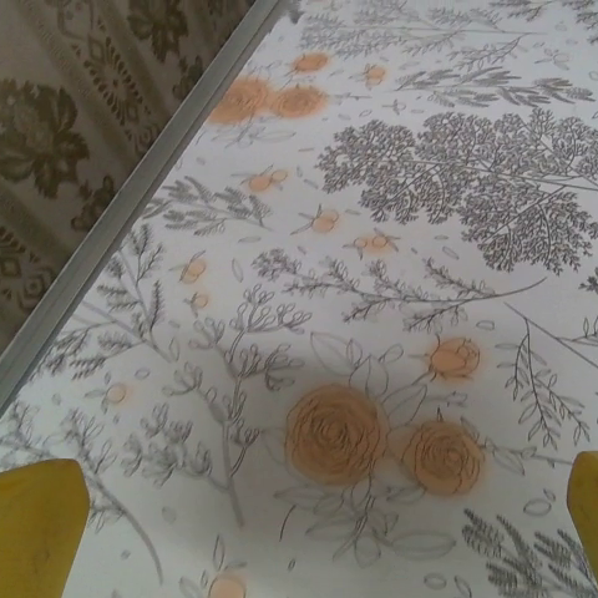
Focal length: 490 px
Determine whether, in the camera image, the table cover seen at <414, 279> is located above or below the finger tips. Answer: Above.
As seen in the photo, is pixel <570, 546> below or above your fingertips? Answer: Below.
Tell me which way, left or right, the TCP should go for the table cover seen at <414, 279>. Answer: Right.
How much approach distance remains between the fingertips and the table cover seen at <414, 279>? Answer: 13.1 cm.
